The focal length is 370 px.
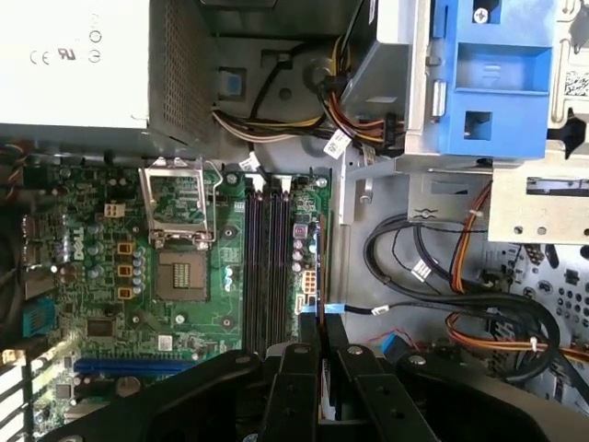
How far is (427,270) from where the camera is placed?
312 millimetres

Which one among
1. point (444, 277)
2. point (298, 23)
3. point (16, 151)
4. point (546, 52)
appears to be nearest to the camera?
point (546, 52)

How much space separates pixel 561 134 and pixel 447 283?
0.620 ft

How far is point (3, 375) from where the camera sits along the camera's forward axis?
0.909 ft

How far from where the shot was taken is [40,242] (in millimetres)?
292

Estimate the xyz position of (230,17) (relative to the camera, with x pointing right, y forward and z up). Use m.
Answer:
(-0.047, 0.260, 0.149)

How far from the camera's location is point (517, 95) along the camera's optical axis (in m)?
0.14

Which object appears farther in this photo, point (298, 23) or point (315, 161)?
point (315, 161)

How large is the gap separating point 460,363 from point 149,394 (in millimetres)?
271

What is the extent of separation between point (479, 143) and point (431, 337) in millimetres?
225

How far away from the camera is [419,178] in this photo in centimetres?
25.3

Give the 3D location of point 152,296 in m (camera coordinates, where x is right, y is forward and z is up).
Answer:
(-0.118, 0.299, -0.058)

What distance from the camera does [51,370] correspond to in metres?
0.30

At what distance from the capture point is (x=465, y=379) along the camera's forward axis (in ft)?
0.31

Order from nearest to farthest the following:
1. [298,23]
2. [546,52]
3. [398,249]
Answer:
[546,52] → [298,23] → [398,249]

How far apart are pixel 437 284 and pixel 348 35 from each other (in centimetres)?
21.4

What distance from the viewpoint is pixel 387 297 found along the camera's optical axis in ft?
1.04

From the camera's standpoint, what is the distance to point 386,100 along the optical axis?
23.5 cm

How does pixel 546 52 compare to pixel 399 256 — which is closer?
pixel 546 52

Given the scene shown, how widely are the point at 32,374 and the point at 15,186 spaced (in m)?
0.16

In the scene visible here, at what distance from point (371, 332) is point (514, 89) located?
0.760 ft

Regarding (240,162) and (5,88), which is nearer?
(5,88)

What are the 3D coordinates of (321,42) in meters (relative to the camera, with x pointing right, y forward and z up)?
(0.021, 0.290, 0.146)
